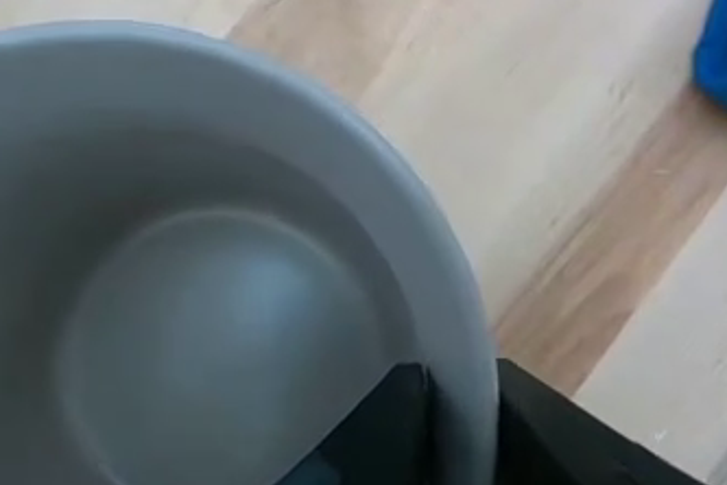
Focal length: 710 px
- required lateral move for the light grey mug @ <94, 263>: left
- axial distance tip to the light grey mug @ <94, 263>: 0.06 metres
